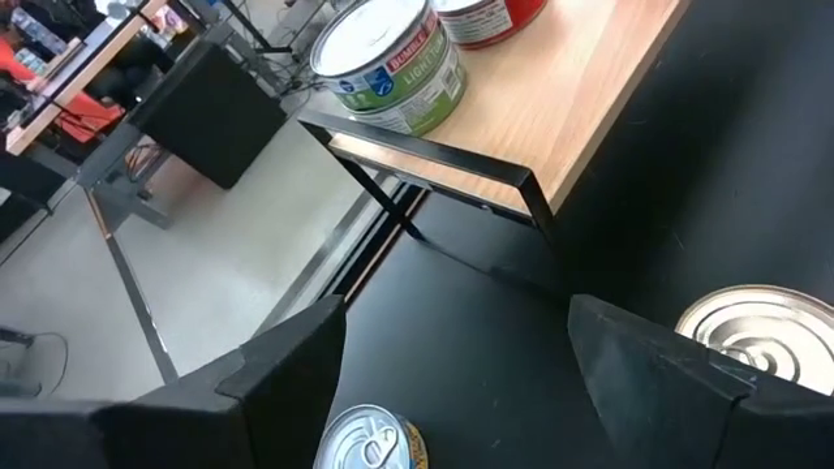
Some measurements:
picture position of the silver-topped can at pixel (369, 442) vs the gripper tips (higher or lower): Lower
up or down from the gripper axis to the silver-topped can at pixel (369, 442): Down
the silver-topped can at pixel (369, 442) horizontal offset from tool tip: Left: 0.049 m
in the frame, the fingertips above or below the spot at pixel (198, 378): Above
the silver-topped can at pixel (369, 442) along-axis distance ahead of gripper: 0.149 m
